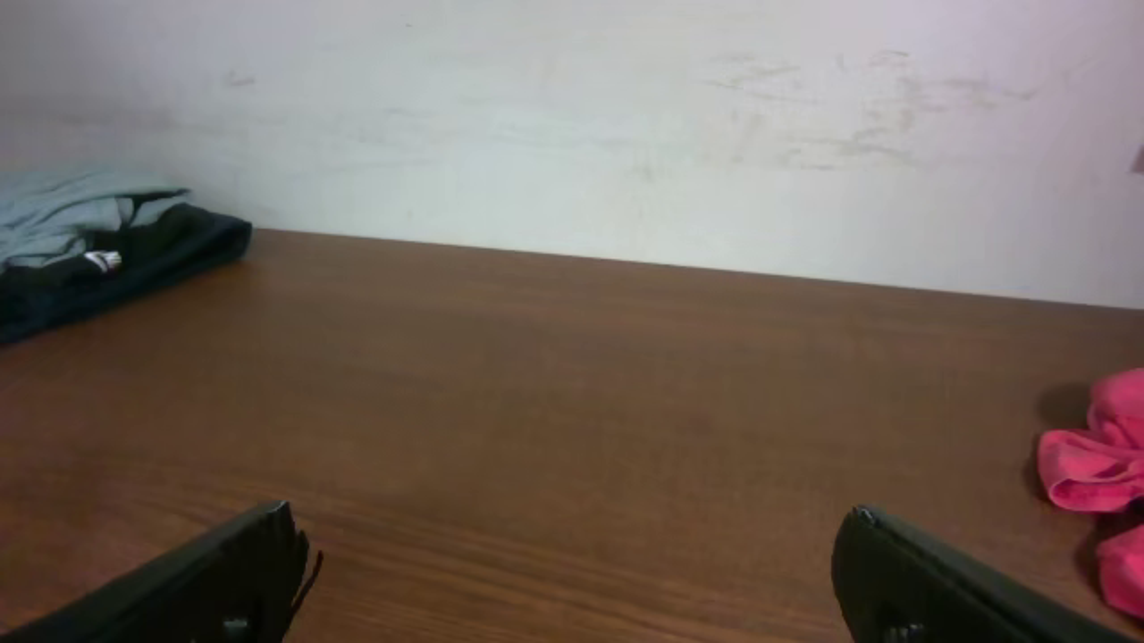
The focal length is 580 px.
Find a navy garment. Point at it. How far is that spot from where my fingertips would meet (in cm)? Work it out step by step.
Where the fingertips would meet: at (565, 532), depth ≈ 9.5 cm
Navy garment: at (165, 250), depth ≈ 56.9 cm
Ahead = object depth − fingertip depth = 56.9 − 9.5 = 47.4 cm
Right of the fingertips ≈ -39.7 cm
Down from the fingertips ≈ -10.3 cm
Total distance = √(ahead² + right² + down²) = √(47.4² + (-39.7)² + (-10.3)²) = 62.7 cm
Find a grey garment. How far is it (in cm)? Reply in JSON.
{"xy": [61, 204], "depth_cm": 52.1}
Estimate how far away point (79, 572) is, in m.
0.287
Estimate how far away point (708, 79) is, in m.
0.537
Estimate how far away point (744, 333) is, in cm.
49.4
